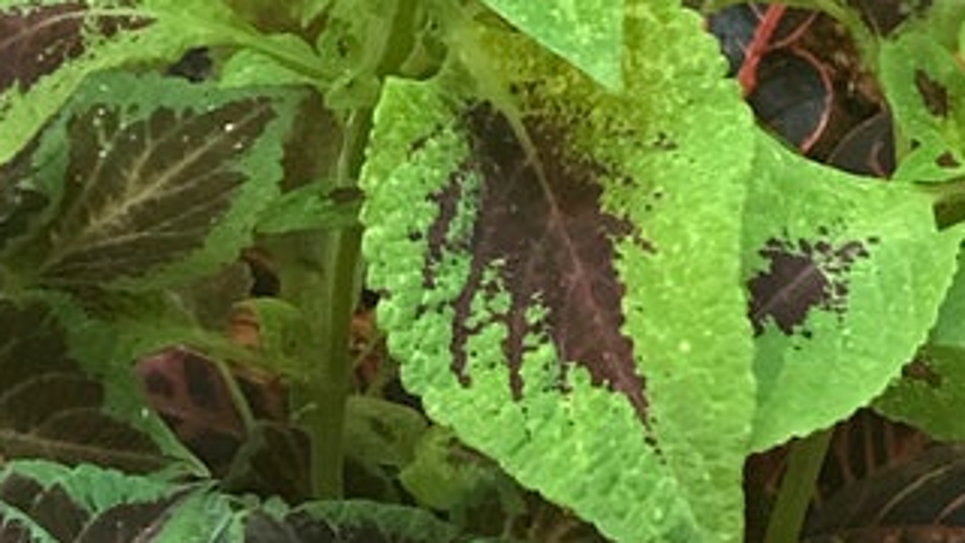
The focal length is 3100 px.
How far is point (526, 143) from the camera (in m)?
0.52
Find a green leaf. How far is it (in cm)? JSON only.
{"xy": [580, 276], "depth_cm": 50.6}
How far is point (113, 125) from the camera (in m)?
0.64
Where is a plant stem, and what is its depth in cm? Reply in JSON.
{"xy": [339, 327], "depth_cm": 62.1}
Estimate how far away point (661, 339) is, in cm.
49.6
